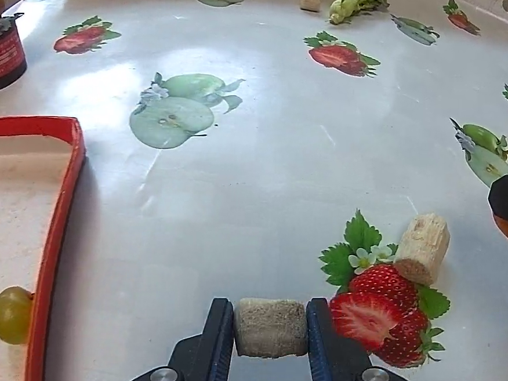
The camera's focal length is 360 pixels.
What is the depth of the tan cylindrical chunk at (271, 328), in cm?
11.6
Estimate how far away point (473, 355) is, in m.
0.168
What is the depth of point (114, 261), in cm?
17.4
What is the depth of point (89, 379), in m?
0.137
